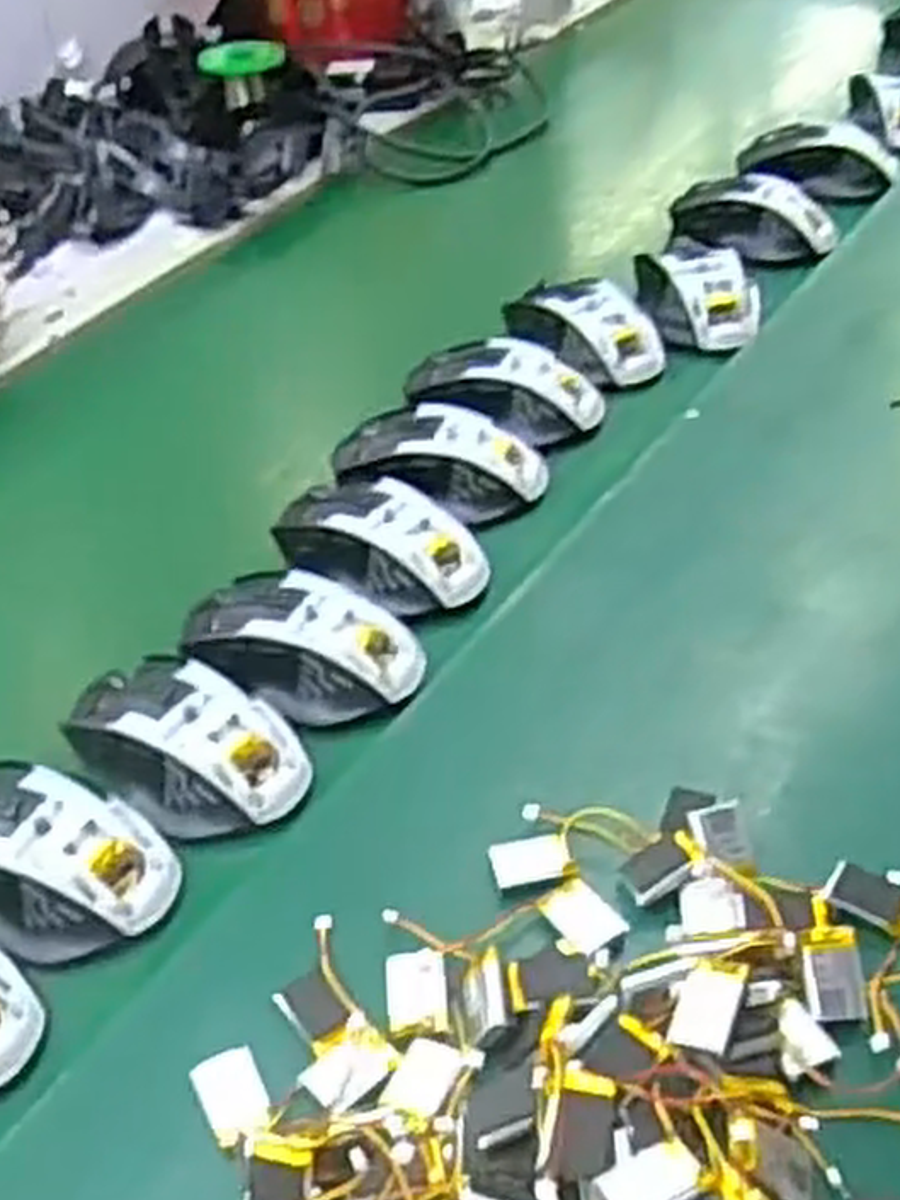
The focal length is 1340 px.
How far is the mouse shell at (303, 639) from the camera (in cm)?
61.5
